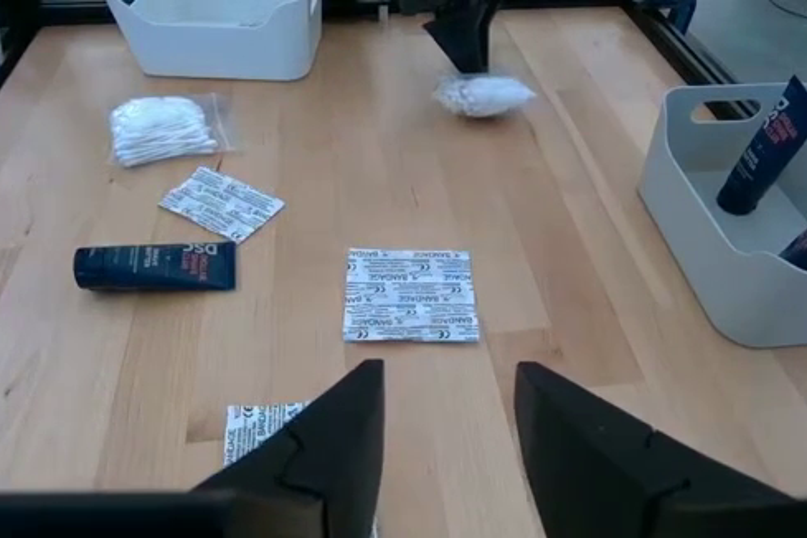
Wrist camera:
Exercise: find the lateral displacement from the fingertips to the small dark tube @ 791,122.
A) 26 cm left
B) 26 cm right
B) 26 cm right
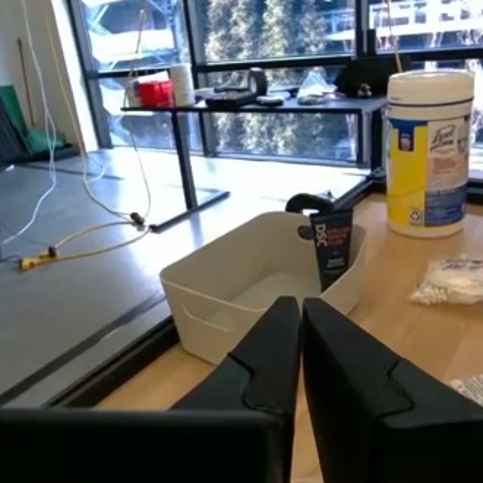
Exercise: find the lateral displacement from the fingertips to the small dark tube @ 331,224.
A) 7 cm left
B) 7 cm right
B) 7 cm right
